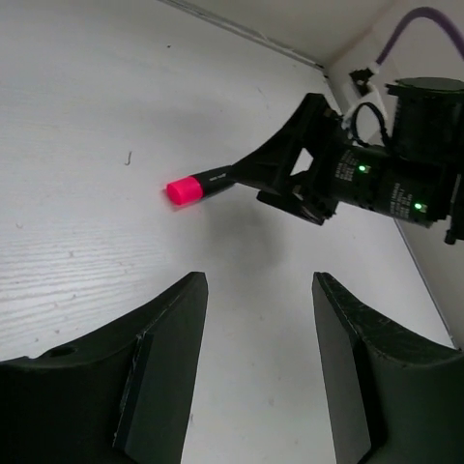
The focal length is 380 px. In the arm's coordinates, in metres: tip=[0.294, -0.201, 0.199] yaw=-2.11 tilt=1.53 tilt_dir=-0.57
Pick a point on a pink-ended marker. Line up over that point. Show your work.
Pink-ended marker: pixel (194, 188)
Spot straight below the gripper: (89, 381)
Offset right in the image ≈ 0.047 m
Offset up in the image ≈ 0.200 m
Image right, in the arm's axes = (cos(yaw), sin(yaw)) = (cos(-2.11), sin(-2.11)) = (-0.513, -0.858)
Image up, in the arm's axes = (-sin(yaw), cos(yaw)) = (0.858, -0.513)
Move = offset right · image right + offset up · image up = 0.047 · (-0.513, -0.858) + 0.200 · (0.858, -0.513) = (0.147, -0.143) m
New position = tip + move = (0.294, -0.201) + (0.147, -0.143) = (0.441, -0.344) m
Length of the move = √(0.147² + (-0.143)²) = 0.205 m
Lined up already (within 0.02 m)? 0.205 ≥ 0.02, so no
